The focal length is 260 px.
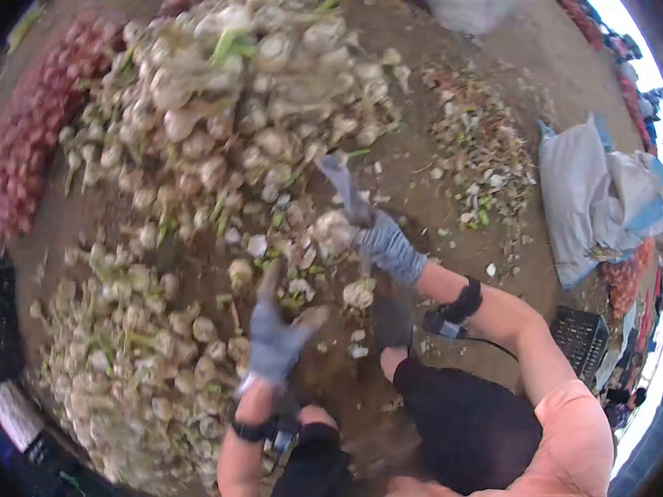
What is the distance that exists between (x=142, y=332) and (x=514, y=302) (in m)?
0.632

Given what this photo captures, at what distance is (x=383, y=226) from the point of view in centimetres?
33.0

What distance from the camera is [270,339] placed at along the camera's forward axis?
28.6 centimetres

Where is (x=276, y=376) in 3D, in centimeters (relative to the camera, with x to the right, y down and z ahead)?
(-6.5, 15.4, 27.3)

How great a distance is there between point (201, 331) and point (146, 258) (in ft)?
0.761

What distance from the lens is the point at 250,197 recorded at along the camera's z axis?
0.463 metres

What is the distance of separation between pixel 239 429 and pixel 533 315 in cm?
43.6

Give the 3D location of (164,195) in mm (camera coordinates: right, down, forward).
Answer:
(-327, -106, 412)

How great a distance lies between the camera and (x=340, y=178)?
31.3cm

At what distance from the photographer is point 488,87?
504 mm

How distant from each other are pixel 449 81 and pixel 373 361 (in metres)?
0.704

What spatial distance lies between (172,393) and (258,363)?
30.7 centimetres

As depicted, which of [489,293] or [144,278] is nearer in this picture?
[489,293]

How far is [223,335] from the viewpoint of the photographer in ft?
1.543

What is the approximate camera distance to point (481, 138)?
0.491m

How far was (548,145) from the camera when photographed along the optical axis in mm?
561

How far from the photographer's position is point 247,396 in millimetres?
265

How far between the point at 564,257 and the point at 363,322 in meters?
0.720

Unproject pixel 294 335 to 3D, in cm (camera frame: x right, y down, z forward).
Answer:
(-4.4, 10.3, 28.9)

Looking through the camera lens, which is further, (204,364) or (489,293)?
(204,364)
